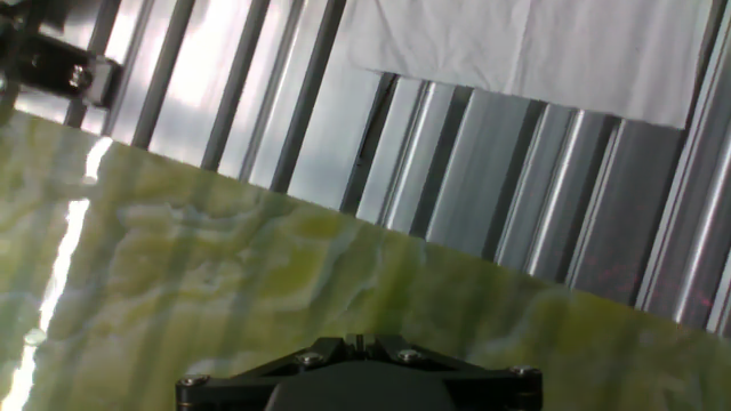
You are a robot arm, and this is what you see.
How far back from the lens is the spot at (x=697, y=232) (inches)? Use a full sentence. From the viewpoint of this photo, the spot at (x=697, y=232) is 10.8 inches away.
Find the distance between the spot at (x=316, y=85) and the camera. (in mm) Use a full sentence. The spot at (x=316, y=85) is at a depth of 283 millimeters.
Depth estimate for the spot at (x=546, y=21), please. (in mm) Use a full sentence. In camera coordinates, the spot at (x=546, y=21) has a depth of 278 millimeters.
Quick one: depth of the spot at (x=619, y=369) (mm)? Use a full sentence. From the viewpoint of this photo, the spot at (x=619, y=369) is 272 millimeters away.
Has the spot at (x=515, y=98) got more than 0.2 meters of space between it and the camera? yes
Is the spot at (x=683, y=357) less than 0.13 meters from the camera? no
